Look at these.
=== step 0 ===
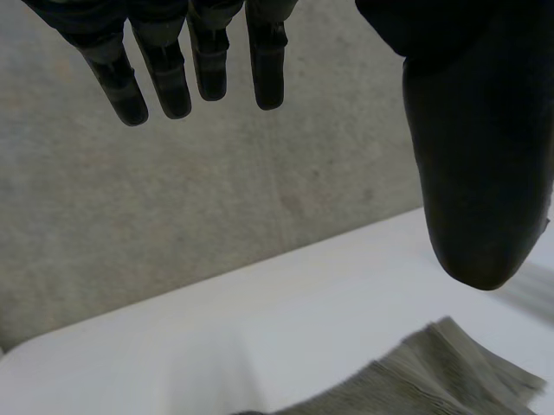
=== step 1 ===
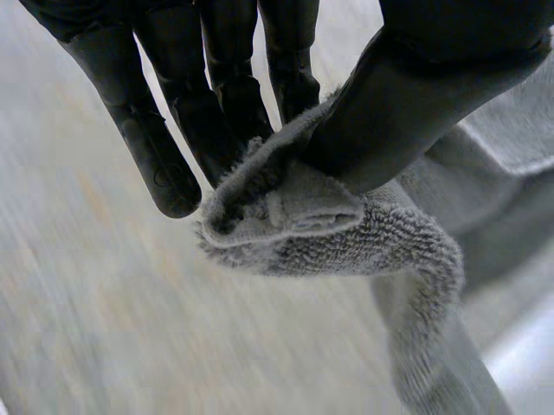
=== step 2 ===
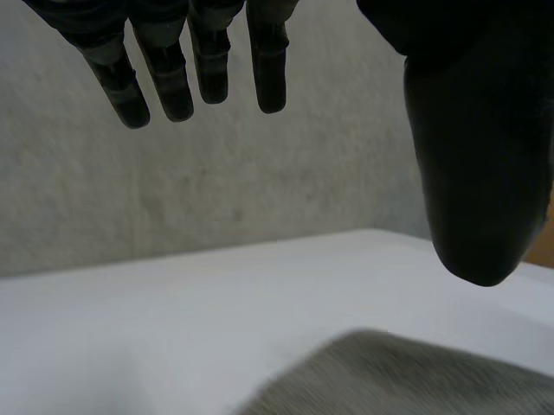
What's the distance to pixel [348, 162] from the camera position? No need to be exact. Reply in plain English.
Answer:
In camera coordinates, pixel [348, 162] has a depth of 36 in.
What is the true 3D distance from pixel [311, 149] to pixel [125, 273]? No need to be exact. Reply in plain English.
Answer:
The 3D distance between pixel [311, 149] and pixel [125, 273] comes to 20 in.
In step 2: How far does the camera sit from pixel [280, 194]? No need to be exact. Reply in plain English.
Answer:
Pixel [280, 194] lies at roughly 32 in from the camera.
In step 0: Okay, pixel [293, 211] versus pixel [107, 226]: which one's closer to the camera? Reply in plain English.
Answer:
From the camera's viewpoint, the closer of pixel [293, 211] and pixel [107, 226] is pixel [107, 226].
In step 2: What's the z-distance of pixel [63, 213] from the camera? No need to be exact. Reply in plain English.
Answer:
From the lens, pixel [63, 213] is about 22 in away.
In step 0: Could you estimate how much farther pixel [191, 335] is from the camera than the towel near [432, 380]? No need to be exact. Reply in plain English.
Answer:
Compared with the towel near [432, 380], pixel [191, 335] is farther from the lens by 7 in.
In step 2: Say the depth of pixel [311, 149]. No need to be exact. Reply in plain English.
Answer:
Measured from the camera, pixel [311, 149] is 33 in away.
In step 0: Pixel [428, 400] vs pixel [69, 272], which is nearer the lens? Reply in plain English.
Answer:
Checking pixel [428, 400] against pixel [69, 272], the one with less depth is pixel [428, 400].
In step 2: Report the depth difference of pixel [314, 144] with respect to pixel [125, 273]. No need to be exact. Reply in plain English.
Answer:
Along the optical axis, pixel [314, 144] is offset behind pixel [125, 273] by 10 in.
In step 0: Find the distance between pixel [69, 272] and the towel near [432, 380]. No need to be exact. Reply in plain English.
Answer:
distance from pixel [69, 272] to the towel near [432, 380] is roughly 24 in
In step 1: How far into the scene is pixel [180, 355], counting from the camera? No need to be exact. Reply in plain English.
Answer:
Relative to the camera, pixel [180, 355] sits at a depth of 20 in.
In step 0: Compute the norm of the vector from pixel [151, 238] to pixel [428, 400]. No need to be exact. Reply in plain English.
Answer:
Measured in 3D, the distance from pixel [151, 238] to pixel [428, 400] is 21 in.
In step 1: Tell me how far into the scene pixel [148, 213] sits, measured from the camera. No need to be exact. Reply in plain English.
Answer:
Looking through the camera, pixel [148, 213] is about 22 in away.
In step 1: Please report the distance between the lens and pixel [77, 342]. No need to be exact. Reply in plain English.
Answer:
The camera sees pixel [77, 342] at a depth of 19 in.
